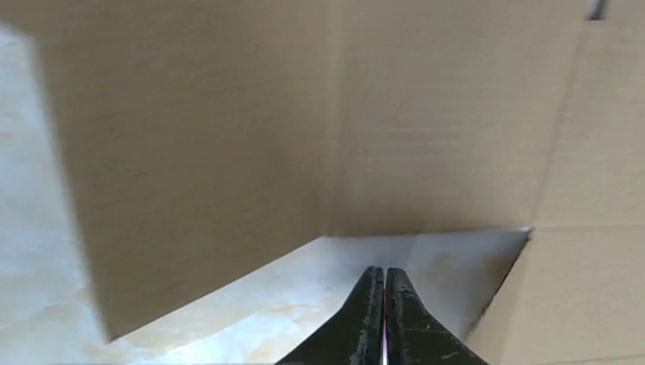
In this picture, how far from the camera is the spot at pixel (571, 307)? [cm] Roughly is fine. Return JSON.
Answer: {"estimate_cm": 16}
Which one is closer to the lens, the spot at pixel (56, 328) or the spot at pixel (10, 137), in this image? Return JSON.
Answer: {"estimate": "spot at pixel (10, 137)"}
At what distance from the camera does the spot at pixel (381, 227) appear? [cm] Roughly is fine. Return JSON.
Answer: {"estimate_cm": 14}
Guess how far the spot at pixel (318, 113) is from the lens. [cm] Roughly is fine. Return JSON.
Answer: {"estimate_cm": 13}
